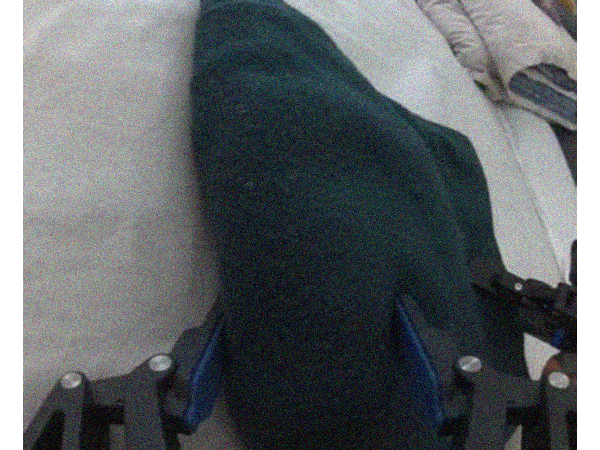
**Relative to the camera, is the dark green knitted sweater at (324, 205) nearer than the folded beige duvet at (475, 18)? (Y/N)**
Y.

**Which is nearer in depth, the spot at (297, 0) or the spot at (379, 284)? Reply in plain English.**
Of the spot at (297, 0) and the spot at (379, 284), the camera is closer to the spot at (379, 284).

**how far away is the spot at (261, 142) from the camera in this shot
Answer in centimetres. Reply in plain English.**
The camera is separated from the spot at (261, 142) by 10.7 cm.

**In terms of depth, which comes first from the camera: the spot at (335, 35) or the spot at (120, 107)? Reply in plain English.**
Of the spot at (335, 35) and the spot at (120, 107), the shallower in depth is the spot at (120, 107).

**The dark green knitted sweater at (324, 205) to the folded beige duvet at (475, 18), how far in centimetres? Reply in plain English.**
As the crow flies, the dark green knitted sweater at (324, 205) to the folded beige duvet at (475, 18) is 83.3 cm.

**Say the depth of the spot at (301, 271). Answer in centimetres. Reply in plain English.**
The z-distance from the camera to the spot at (301, 271) is 9.4 cm.

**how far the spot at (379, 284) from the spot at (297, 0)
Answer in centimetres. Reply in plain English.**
Straight-line distance, the spot at (379, 284) to the spot at (297, 0): 28.0 cm.

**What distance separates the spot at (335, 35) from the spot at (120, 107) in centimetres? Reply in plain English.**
The straight-line distance between the spot at (335, 35) and the spot at (120, 107) is 23.0 cm.

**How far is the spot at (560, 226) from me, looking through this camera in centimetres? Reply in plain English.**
From the lens, the spot at (560, 226) is about 67.2 cm away.

